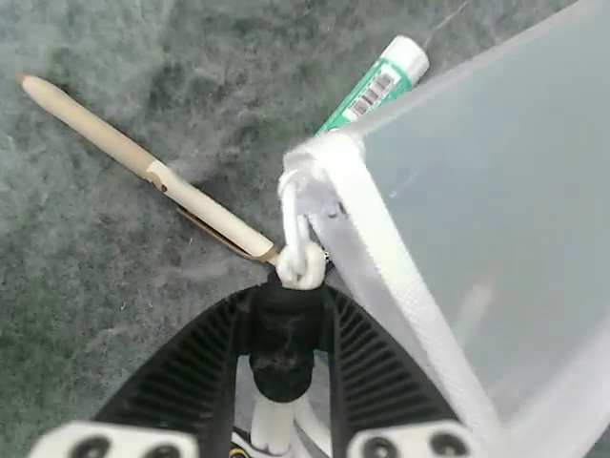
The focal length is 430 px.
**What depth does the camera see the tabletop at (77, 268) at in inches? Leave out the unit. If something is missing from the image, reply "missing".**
8.0

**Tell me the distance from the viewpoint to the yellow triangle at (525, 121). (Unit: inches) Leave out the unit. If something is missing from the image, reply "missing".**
missing

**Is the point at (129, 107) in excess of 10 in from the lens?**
no

